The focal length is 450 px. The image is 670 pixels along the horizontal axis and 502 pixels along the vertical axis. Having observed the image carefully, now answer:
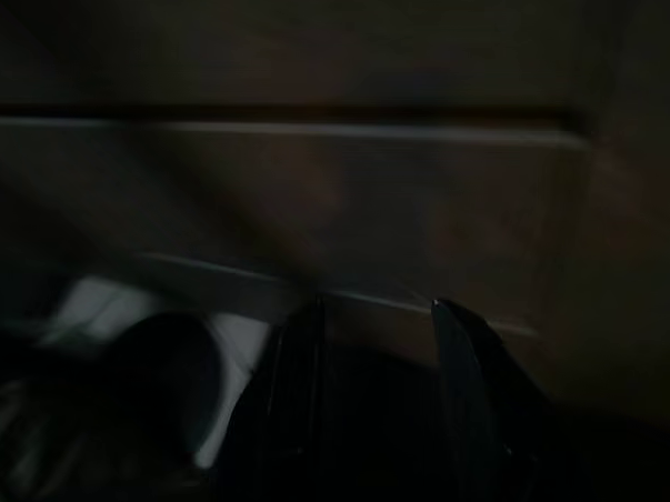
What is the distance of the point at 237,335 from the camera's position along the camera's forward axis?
2.821 ft

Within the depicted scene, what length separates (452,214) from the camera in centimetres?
27.1

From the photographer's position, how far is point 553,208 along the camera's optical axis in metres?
0.232

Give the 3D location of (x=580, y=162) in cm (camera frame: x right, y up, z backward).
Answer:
(10.9, 3.9, -19.7)

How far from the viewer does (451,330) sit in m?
0.097

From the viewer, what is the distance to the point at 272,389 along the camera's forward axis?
0.245 feet

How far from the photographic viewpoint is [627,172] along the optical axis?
193 mm

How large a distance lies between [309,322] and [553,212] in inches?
7.49

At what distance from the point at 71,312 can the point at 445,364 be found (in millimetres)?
1065

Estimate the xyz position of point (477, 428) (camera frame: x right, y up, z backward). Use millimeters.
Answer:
(24, -30, -76)

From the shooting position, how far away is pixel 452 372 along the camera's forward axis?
9.2 cm

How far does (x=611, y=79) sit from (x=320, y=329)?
0.136 metres

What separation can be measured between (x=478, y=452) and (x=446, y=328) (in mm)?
31

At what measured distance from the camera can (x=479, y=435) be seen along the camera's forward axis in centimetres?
7.4

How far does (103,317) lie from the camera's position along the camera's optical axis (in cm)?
95.0

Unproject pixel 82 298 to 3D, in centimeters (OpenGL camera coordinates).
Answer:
(-55.1, -10.3, -98.3)
